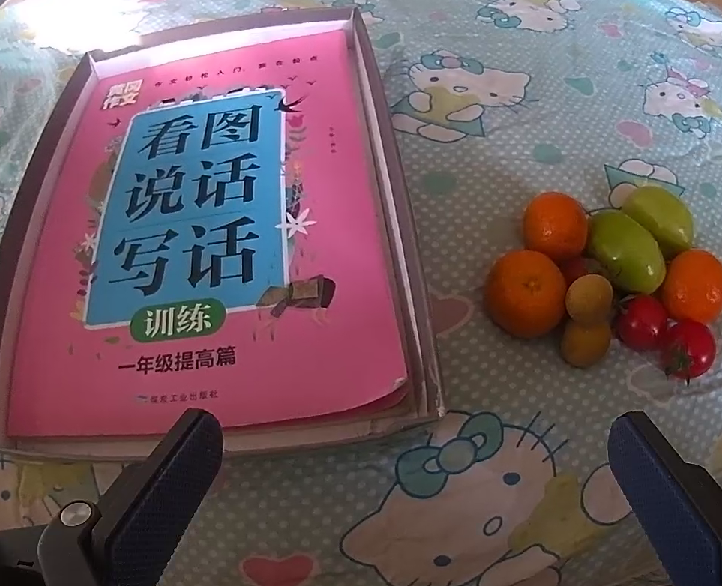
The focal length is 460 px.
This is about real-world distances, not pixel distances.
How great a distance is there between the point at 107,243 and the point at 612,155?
0.330m

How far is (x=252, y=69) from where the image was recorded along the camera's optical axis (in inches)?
12.03

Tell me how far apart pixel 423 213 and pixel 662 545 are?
207mm

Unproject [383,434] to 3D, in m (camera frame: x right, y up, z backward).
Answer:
(0.008, -0.052, -0.166)

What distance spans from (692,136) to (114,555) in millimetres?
425

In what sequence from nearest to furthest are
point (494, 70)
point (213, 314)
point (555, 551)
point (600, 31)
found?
point (555, 551) → point (213, 314) → point (494, 70) → point (600, 31)

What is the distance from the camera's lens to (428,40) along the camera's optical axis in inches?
13.36

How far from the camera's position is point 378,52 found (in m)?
0.329

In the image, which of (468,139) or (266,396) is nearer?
(266,396)

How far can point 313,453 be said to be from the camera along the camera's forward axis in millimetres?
193

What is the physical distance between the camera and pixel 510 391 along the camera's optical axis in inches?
8.01

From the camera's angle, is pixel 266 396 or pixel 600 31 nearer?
pixel 266 396

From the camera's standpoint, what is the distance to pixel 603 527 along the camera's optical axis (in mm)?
169

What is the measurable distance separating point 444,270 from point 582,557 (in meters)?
0.159

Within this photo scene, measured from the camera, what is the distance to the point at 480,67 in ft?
1.066

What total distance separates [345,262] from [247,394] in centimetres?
8.0

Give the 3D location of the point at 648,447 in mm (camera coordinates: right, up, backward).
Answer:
(62, -35, -84)

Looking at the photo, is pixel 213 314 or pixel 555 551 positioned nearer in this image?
pixel 555 551

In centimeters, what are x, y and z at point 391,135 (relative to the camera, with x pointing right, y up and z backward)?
(1.5, 8.4, -23.6)

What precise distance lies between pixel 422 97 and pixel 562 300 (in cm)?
18.1

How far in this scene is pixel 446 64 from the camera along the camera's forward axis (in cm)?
32.4

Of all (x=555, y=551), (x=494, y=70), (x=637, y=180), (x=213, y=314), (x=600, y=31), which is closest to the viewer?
(x=555, y=551)

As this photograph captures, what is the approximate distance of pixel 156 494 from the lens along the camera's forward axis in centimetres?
8.2
